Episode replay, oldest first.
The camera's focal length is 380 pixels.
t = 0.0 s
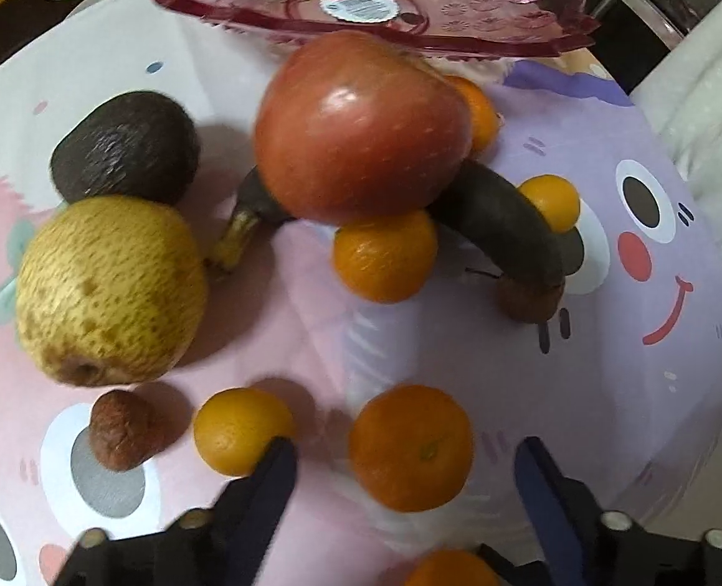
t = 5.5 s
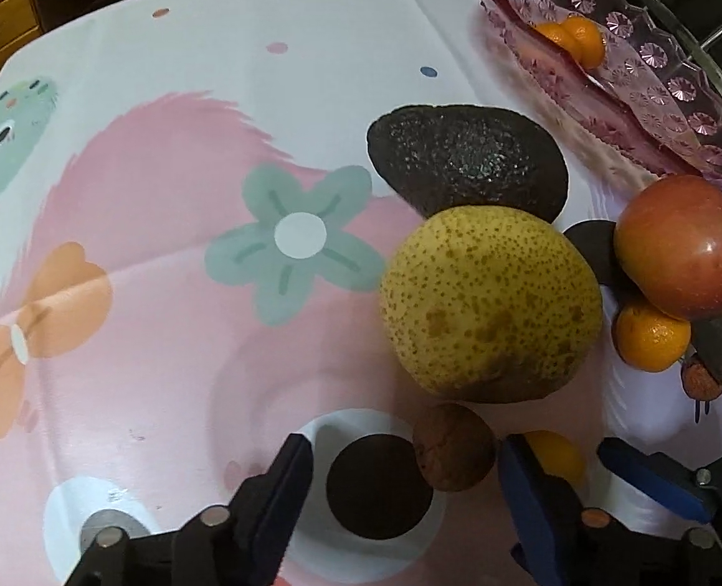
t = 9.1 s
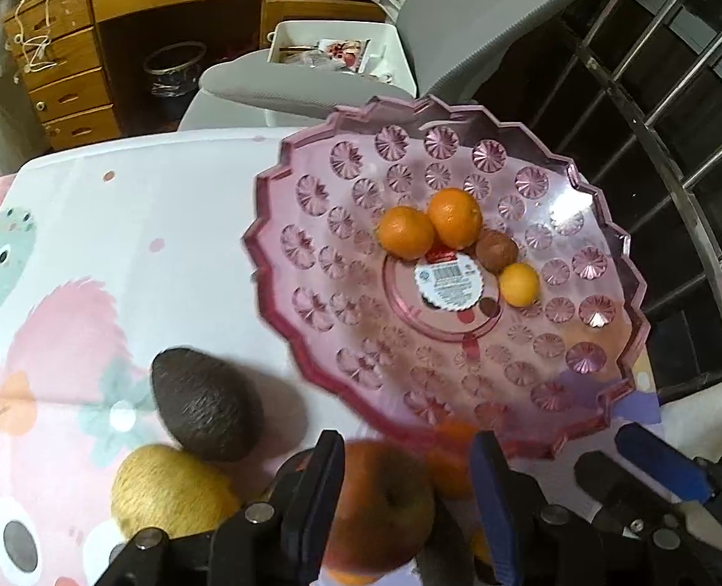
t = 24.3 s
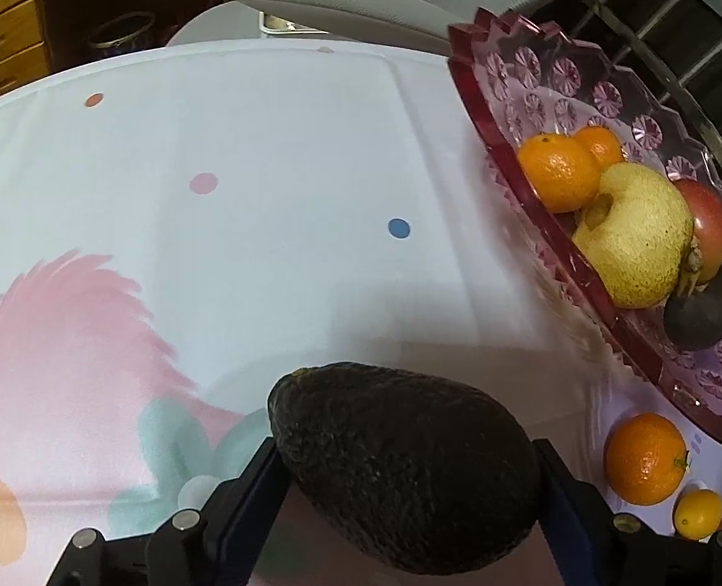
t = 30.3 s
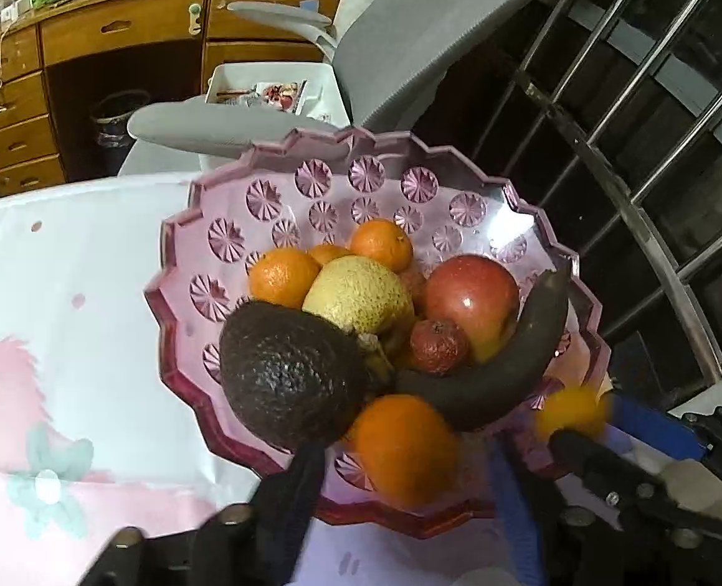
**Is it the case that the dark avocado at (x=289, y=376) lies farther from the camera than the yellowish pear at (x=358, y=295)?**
No

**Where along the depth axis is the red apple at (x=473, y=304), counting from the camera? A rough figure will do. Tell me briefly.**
Depth: 21 centimeters.

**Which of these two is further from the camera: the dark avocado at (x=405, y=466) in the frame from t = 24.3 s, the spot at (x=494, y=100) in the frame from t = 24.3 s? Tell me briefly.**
the spot at (x=494, y=100) in the frame from t = 24.3 s

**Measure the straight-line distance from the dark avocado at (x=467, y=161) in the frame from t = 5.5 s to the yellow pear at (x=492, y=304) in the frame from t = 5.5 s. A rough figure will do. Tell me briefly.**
About 6 centimeters apart.

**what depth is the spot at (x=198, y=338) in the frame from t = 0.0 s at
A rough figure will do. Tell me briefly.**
Maybe 15 centimeters.

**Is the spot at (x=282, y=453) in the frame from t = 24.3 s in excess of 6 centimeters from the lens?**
Yes

